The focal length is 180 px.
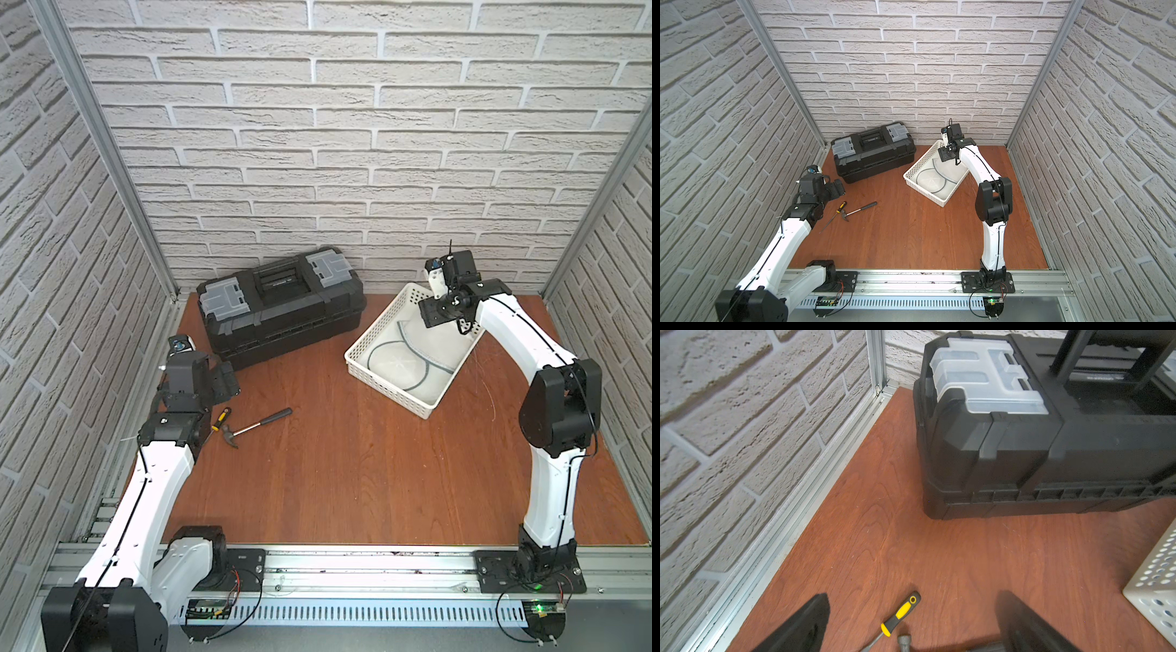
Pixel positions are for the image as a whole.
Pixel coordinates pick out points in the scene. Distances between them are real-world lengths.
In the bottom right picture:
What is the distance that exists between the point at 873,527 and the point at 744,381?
0.24m

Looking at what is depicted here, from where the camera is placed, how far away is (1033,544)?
1.017 ft

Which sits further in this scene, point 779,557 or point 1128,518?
point 1128,518

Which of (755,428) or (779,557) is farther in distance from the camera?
(779,557)

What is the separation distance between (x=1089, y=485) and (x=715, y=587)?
53.6 centimetres

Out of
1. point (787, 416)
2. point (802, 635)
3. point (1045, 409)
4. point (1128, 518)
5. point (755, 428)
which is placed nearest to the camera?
point (802, 635)

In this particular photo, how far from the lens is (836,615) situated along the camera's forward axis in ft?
0.81

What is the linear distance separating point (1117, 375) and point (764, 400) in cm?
45.4

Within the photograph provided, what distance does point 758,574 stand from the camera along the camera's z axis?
0.950 feet

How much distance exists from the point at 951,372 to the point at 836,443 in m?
0.31

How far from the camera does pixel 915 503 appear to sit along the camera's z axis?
0.33 m

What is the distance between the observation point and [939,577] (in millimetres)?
276

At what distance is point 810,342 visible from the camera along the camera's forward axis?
0.901 feet

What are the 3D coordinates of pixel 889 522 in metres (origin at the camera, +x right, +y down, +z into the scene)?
(-0.042, 0.043, 0.310)

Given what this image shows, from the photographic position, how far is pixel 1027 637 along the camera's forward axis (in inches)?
2.83

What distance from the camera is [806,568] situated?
0.27 m

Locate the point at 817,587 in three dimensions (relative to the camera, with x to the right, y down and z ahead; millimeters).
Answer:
(-139, 124, 261)
